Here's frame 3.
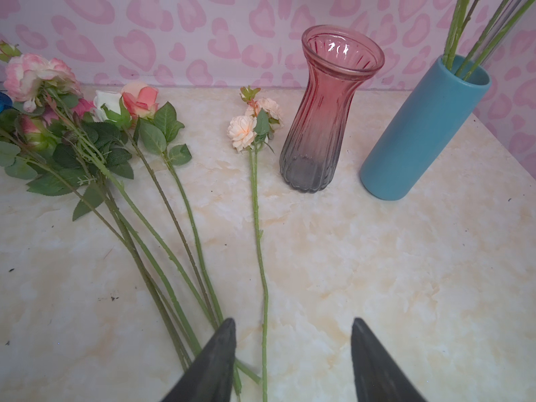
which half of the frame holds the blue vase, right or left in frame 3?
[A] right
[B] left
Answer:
[A]
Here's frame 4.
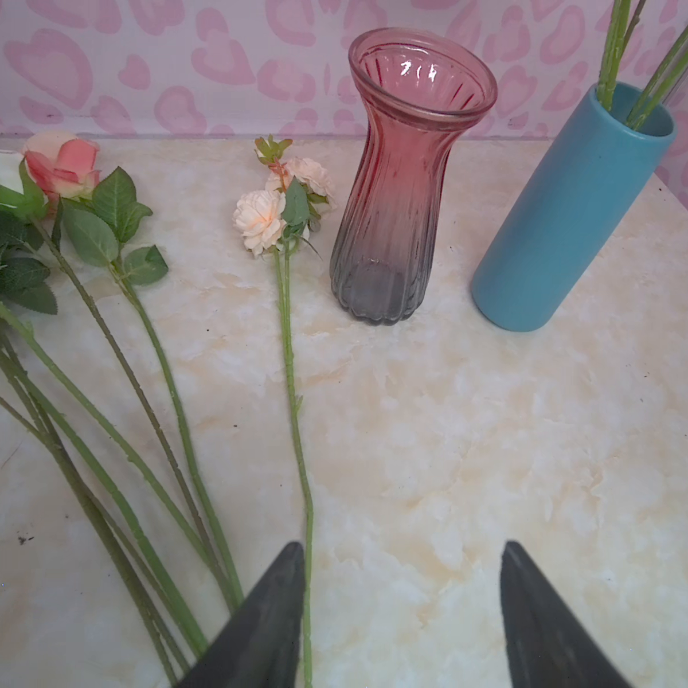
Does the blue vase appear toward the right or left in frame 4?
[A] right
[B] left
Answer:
[A]
